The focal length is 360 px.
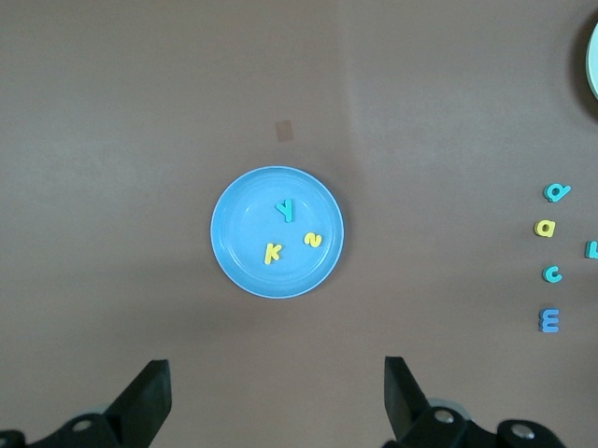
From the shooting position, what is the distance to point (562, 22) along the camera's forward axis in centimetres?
51.4

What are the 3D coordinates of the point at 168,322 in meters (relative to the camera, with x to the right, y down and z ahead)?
(-0.216, 0.153, 0.584)

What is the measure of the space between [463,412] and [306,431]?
0.257 metres

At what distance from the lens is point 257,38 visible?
531 millimetres

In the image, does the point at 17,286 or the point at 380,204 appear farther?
the point at 17,286

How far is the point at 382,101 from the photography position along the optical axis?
53.4 centimetres

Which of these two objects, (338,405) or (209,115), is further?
(338,405)

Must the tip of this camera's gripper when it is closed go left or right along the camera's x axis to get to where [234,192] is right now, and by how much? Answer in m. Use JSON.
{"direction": "left", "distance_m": 0.090}

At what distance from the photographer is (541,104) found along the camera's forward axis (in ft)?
1.727

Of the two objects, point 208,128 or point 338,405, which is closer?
point 208,128

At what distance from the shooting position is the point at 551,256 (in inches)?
21.62

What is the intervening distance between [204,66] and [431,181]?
38.2 cm

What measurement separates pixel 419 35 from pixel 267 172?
29.7 cm

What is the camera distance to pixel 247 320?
579 mm

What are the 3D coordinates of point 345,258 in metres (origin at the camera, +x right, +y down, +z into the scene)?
(0.067, 0.046, 0.561)

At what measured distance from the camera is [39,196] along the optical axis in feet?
1.870

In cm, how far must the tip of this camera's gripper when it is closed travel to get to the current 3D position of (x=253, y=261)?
40.2

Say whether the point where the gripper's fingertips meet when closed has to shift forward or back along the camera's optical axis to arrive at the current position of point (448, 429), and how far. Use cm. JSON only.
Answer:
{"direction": "back", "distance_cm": 6.6}

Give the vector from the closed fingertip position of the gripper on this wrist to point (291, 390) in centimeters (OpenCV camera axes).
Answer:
(-0.7, 20.3, 42.4)

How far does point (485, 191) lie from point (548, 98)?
0.160 meters

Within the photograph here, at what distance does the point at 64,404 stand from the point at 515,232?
784 mm

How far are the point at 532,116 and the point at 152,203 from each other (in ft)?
1.927

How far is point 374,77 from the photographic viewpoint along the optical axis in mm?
531

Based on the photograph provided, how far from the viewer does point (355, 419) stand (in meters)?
0.590

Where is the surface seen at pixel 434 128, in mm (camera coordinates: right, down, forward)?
(196, -148, 536)
